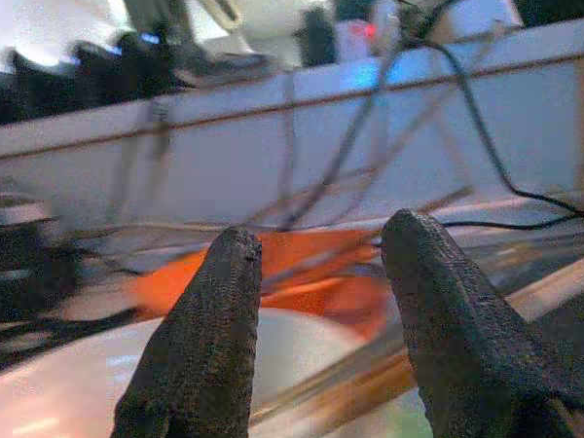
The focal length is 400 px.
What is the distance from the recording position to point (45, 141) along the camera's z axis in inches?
20.28

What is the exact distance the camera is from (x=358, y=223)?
50.0 cm

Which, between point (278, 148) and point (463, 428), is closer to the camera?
point (463, 428)

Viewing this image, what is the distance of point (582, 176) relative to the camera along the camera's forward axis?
464 millimetres

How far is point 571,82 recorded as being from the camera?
0.45m

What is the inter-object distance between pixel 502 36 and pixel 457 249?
1.498 ft

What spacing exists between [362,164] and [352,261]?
220 millimetres

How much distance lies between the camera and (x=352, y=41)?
1.673ft

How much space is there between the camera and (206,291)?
0.07m

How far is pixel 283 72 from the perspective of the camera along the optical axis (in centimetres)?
46.2

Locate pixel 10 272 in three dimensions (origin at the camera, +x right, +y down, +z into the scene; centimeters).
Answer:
(-32.4, 6.1, 45.0)

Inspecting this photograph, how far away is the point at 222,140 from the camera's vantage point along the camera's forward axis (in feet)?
1.62

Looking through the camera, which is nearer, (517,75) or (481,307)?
(481,307)

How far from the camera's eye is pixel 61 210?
0.54 metres

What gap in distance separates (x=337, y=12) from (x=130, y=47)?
28.8cm

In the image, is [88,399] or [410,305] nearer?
[410,305]

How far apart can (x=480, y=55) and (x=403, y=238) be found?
1.425 ft

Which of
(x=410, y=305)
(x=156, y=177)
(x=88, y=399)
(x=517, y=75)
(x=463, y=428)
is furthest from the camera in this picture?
(x=156, y=177)

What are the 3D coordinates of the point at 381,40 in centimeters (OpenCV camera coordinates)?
(10.8, -21.8, 47.2)

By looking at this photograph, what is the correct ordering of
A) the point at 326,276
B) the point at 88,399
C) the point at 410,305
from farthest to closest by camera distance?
the point at 326,276
the point at 88,399
the point at 410,305

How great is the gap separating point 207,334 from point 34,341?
394 mm

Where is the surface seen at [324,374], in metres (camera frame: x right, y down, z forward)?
(0.010, 0.048, 0.121)

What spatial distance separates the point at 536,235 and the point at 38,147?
0.64m
